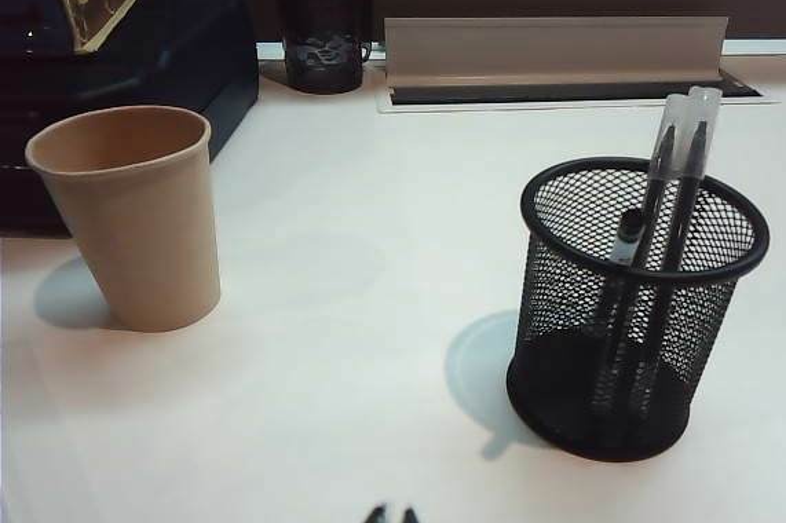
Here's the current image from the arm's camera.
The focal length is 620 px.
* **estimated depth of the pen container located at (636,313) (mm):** 217
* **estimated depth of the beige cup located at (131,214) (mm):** 271
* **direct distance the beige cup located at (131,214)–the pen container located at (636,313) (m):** 0.21
